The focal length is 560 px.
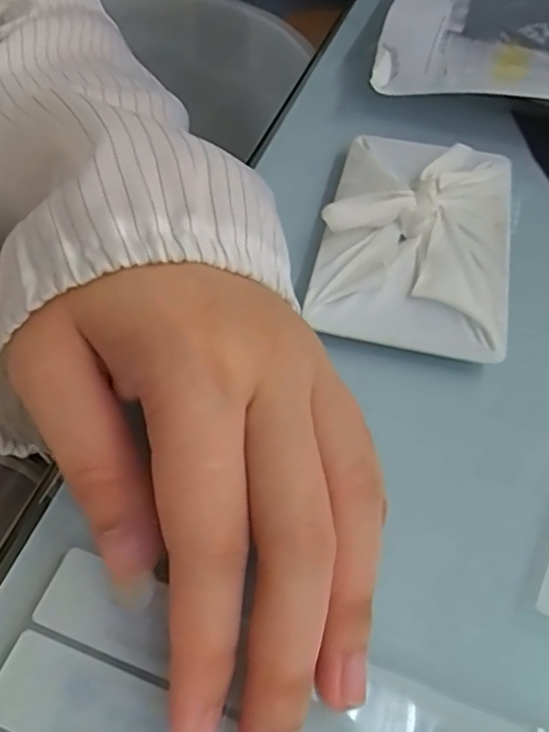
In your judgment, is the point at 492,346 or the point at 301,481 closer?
the point at 301,481

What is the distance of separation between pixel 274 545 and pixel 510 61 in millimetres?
239

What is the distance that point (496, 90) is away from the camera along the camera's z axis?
9.81 inches

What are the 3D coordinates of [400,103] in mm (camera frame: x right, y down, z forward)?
(61, -127, 270)

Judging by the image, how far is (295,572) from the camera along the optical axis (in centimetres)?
11.7

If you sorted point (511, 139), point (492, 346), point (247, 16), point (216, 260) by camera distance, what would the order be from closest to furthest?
point (216, 260), point (492, 346), point (511, 139), point (247, 16)

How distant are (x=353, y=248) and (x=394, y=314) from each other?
34 mm

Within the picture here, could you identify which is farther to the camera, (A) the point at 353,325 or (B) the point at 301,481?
(A) the point at 353,325

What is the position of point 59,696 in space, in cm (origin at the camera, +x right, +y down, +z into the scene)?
(-5.2, 7.9, 13.4)

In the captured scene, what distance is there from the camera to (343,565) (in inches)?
5.09

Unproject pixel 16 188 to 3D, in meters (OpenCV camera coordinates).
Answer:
(-0.099, -0.068, 0.214)

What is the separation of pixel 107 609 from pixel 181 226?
10.1 centimetres

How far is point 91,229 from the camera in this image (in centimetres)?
13.8

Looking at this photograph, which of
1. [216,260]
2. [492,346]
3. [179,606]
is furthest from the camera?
[492,346]

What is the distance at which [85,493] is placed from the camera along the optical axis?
140 mm

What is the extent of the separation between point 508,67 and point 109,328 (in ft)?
0.722

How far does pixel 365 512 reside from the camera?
0.432ft

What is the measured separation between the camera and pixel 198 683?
0.120m

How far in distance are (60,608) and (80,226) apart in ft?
0.323

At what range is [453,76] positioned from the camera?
24.7 centimetres

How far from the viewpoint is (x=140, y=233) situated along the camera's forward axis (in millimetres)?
139

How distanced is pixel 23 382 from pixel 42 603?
0.058 meters

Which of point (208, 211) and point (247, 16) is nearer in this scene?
point (208, 211)
